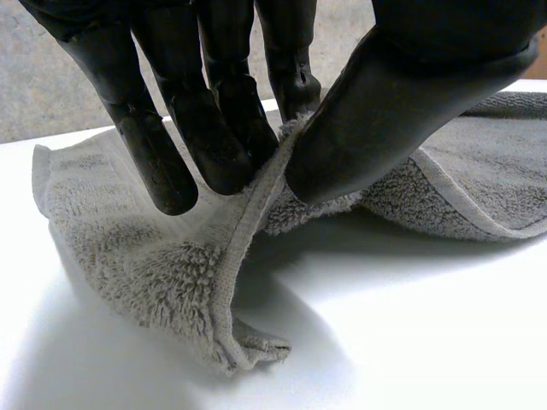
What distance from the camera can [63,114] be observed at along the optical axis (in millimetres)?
559

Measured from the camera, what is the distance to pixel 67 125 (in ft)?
1.860

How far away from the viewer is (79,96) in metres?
0.562

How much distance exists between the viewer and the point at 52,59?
52.8 cm

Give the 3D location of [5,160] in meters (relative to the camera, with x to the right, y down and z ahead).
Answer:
(-0.373, -0.066, 0.462)

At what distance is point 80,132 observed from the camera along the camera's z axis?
22.39 inches

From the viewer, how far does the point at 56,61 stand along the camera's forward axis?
53.2 centimetres

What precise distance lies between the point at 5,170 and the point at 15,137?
0.142 m

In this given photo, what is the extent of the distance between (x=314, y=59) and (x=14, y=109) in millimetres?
599

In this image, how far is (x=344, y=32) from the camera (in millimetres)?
799

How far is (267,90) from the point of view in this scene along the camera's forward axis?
74.2 cm

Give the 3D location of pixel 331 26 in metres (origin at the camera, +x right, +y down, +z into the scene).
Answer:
(0.132, -0.423, 0.774)

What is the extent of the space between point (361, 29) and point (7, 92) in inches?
29.37

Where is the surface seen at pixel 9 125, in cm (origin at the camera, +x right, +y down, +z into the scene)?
(-42.0, -13.0, 52.8)

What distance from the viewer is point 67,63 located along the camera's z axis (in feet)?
1.771
